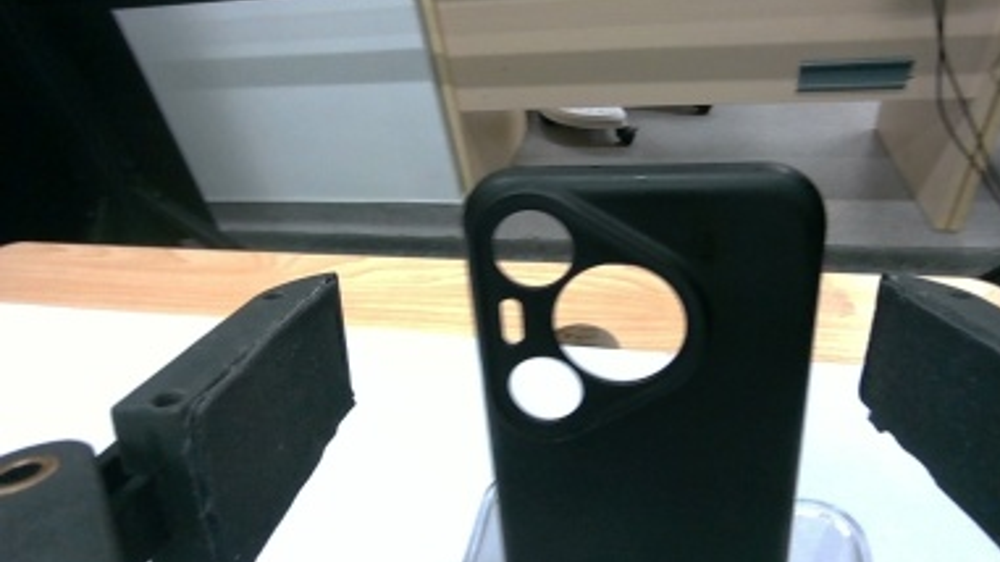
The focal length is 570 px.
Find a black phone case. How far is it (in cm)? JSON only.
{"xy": [649, 379], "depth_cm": 12.8}
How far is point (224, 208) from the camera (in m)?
1.707
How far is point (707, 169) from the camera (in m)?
0.115
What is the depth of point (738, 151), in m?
1.780
